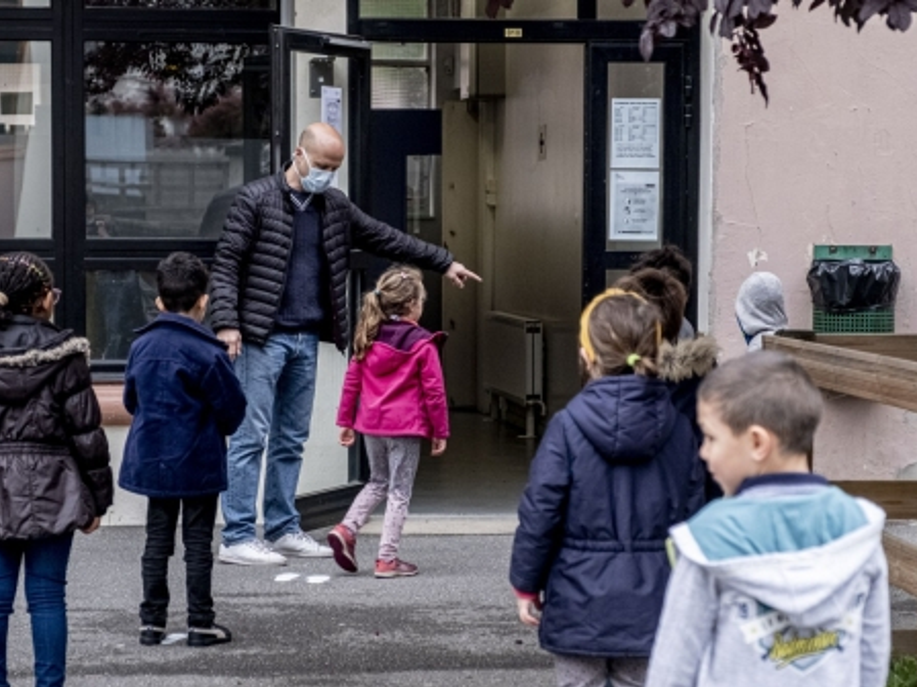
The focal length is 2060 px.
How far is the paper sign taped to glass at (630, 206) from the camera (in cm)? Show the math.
Opposite edges: (634, 170), (634, 242)
Physical span ≈ 37.7 cm
Span in pixels = 242 − 170 = 72 px
Depth = focal length × physical span ÷ span in pixels = 2060 × 37.7 ÷ 72 = 1078.6 cm
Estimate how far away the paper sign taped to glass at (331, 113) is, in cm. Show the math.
Opposite edges: (341, 87), (341, 135)
Physical span ≈ 24.2 cm
Span in pixels = 135 − 87 = 48 px
Depth = focal length × physical span ÷ span in pixels = 2060 × 24.2 ÷ 48 = 1038.6 cm
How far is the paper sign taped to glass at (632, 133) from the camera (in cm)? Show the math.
Opposite edges: (635, 98), (635, 169)
Physical span ≈ 37.3 cm
Span in pixels = 169 − 98 = 71 px
Depth = focal length × physical span ÷ span in pixels = 2060 × 37.3 ÷ 71 = 1082.2 cm
